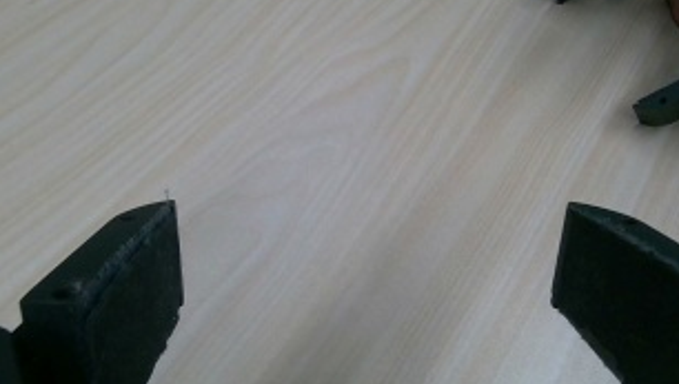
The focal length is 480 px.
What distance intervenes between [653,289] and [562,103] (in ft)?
0.66

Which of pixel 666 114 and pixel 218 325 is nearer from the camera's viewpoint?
pixel 218 325

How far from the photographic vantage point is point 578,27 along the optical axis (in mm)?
282

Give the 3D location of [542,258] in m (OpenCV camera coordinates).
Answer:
(0.086, 0.028, 0.206)

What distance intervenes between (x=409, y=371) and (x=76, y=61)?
218 mm

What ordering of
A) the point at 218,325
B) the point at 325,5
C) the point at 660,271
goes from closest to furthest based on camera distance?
the point at 660,271
the point at 218,325
the point at 325,5

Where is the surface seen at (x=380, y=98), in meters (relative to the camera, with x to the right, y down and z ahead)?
(0.020, -0.047, 0.244)

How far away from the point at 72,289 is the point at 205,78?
0.638 feet

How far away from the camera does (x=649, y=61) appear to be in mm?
271

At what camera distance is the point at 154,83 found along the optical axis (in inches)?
9.40

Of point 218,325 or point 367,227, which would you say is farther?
point 367,227

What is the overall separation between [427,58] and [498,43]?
0.04 meters

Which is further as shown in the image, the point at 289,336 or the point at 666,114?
the point at 666,114

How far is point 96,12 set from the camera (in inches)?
10.27

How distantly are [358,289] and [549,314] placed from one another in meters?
0.08

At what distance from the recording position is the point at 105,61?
24.4 cm

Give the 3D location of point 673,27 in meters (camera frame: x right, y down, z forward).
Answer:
(0.195, -0.096, 0.287)

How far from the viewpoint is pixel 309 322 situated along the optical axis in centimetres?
18.5

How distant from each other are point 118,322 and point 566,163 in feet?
0.71

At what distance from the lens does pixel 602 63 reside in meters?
0.27

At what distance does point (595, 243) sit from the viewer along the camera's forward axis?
84mm

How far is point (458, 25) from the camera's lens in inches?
10.85

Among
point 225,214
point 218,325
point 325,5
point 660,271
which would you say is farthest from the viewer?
point 325,5
